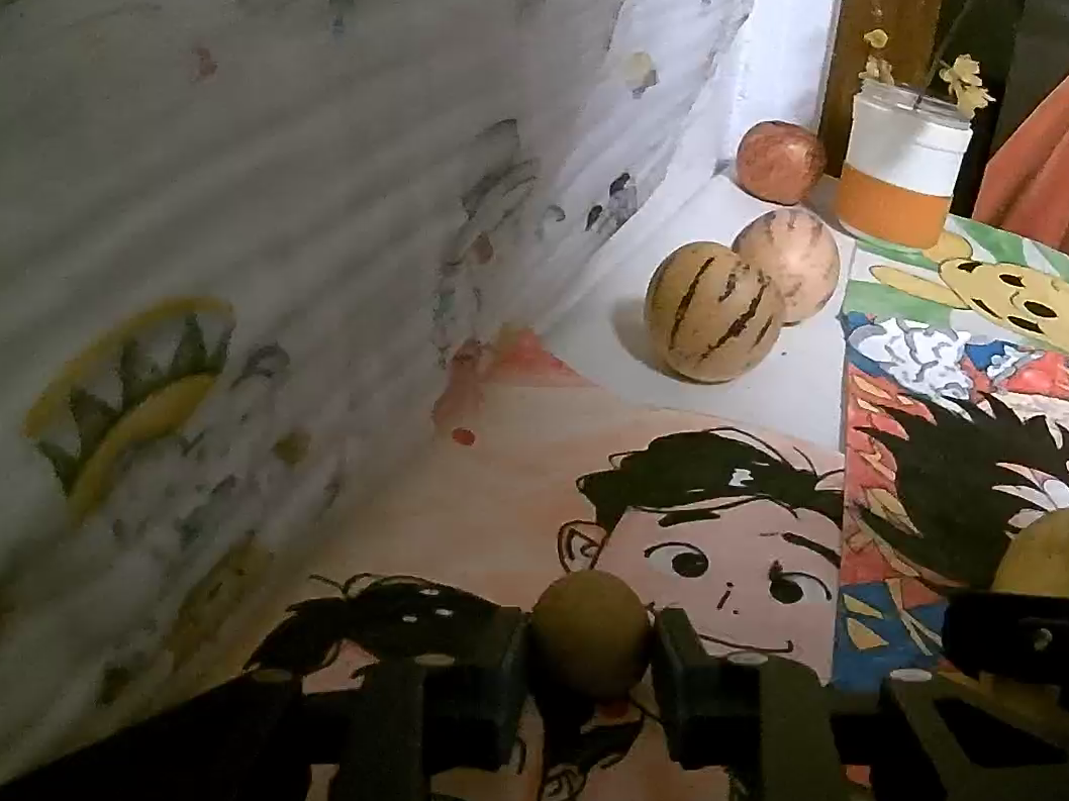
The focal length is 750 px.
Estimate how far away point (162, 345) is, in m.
0.087
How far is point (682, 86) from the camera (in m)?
0.278
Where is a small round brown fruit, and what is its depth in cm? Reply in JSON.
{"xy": [590, 623], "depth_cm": 14.5}
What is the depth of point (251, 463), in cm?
11.5
